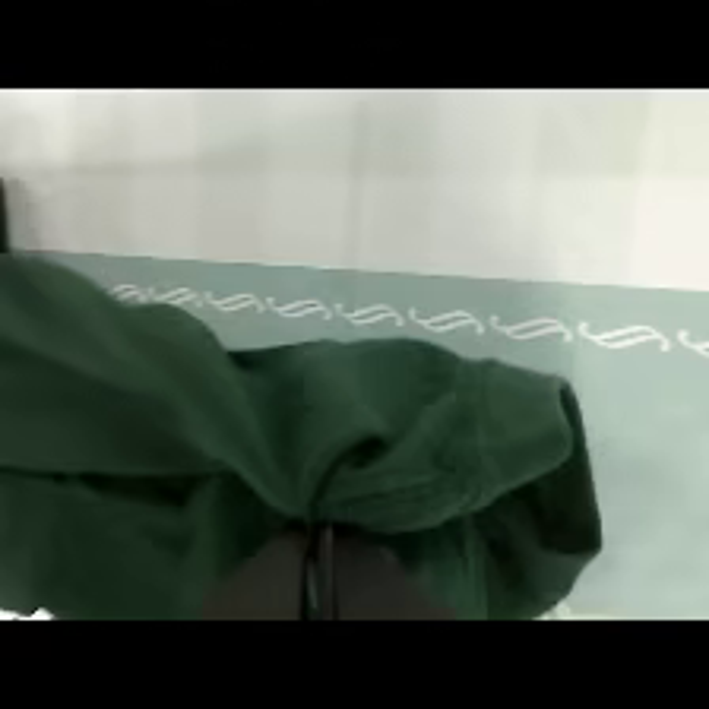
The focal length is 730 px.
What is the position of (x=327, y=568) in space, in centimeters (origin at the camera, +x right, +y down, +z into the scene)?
(0.5, 4.2, 17.5)

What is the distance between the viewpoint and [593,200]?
26.9cm

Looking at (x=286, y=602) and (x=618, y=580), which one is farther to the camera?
(x=618, y=580)

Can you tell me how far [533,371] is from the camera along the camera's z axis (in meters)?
0.281

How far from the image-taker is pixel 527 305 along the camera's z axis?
0.934 feet

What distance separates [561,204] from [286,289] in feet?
0.399

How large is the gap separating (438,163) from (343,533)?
0.575 feet

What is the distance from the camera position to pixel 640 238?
26.4 centimetres

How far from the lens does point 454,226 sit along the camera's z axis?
0.960 ft

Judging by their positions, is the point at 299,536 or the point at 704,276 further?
the point at 704,276

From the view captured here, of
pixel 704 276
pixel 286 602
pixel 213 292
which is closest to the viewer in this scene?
pixel 286 602

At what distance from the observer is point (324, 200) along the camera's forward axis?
31.5 cm

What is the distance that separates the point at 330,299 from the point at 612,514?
0.145m

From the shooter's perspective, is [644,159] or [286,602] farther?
[644,159]

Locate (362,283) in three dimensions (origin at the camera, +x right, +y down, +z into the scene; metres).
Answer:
(0.024, -0.048, 0.313)

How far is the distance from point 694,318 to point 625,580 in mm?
105

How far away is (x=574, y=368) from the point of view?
28.1cm

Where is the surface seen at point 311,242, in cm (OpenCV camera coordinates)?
(0.2, -6.7, 32.0)

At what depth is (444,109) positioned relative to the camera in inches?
11.30

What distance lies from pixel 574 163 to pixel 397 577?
7.49 inches

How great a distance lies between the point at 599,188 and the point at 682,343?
2.52 inches

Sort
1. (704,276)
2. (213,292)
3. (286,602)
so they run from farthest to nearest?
(213,292) > (704,276) > (286,602)

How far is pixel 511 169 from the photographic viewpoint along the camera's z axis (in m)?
0.280
